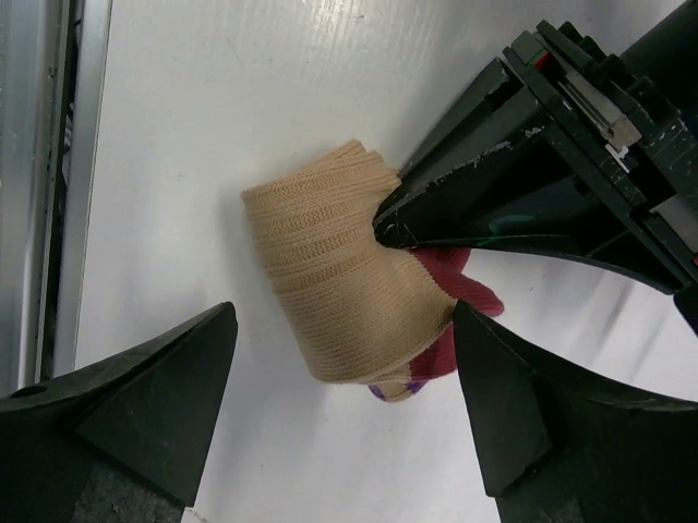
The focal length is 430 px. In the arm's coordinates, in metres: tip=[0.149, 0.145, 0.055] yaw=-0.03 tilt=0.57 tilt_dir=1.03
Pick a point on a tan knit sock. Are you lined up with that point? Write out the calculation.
Tan knit sock: at (364, 307)
Where the gripper would land: (342, 312)
Offset right in the image ≈ 0.008 m
Offset up in the image ≈ 0.002 m
Image right, in the arm's axes = (cos(yaw), sin(yaw)) = (cos(-0.03), sin(-0.03)) = (1.000, -0.030)
Image up, in the arm's axes = (-sin(yaw), cos(yaw)) = (0.030, 1.000)
Move = offset right · image right + offset up · image up = 0.008 · (1.000, -0.030) + 0.002 · (0.030, 1.000) = (0.008, 0.002) m
Goal = tip + move = (0.149, 0.145) + (0.008, 0.002) = (0.157, 0.147) m
Distance to move = √(0.008² + 0.002²) = 0.008 m
Lined up (within 0.02 m)? 0.008 < 0.02, so yes
